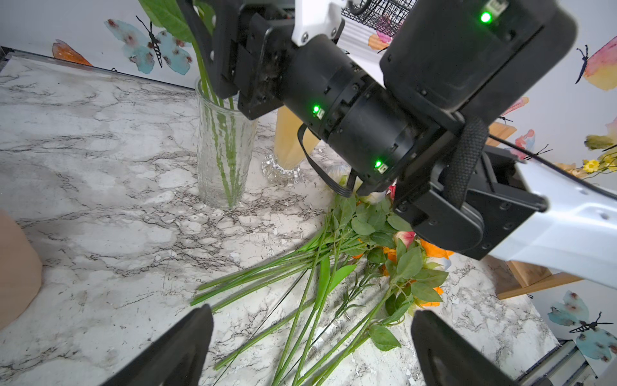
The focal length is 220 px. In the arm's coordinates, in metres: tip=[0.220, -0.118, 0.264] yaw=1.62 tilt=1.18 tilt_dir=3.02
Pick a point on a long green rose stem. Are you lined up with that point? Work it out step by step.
Long green rose stem: at (307, 304)
Spot straight below the gripper: (236, 361)
Offset right in the picture ≈ 0.097 m
Offset up in the picture ≈ 0.072 m
Picture right, in the arm's axes = (cos(yaw), sin(yaw)) = (cos(1.62), sin(1.62)) = (-0.049, 0.999)
Picture up, in the arm's axes = (-sin(yaw), cos(yaw)) = (-0.999, -0.049)
Move = offset right * picture right + offset up * picture up = 0.097 * (-0.049, 0.999) + 0.072 * (-0.999, -0.049) = (-0.077, 0.093) m
Target = tip + move = (0.220, -0.118) + (-0.077, 0.093) = (0.143, -0.025) m
Length of the move = sqrt((-0.077)^2 + 0.093^2) = 0.121 m
Lined up (within 0.02 m)? 0.121 >= 0.02, so no
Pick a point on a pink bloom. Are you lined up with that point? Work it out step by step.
Pink bloom: at (406, 236)
Spot straight below the gripper: (236, 361)
Offset right in the picture ≈ 0.270 m
Offset up in the picture ≈ 0.186 m
Picture right, in the arm's axes = (cos(yaw), sin(yaw)) = (cos(1.62), sin(1.62)) = (-0.049, 0.999)
Picture up, in the arm's axes = (-sin(yaw), cos(yaw)) = (-0.999, -0.049)
Move = offset right * picture right + offset up * picture up = 0.270 * (-0.049, 0.999) + 0.186 * (-0.999, -0.049) = (-0.199, 0.261) m
Target = tip + move = (0.220, -0.118) + (-0.199, 0.261) = (0.021, 0.143) m
Length of the move = sqrt((-0.199)^2 + 0.261^2) = 0.328 m
Lined up (within 0.02 m)? 0.328 >= 0.02, so no
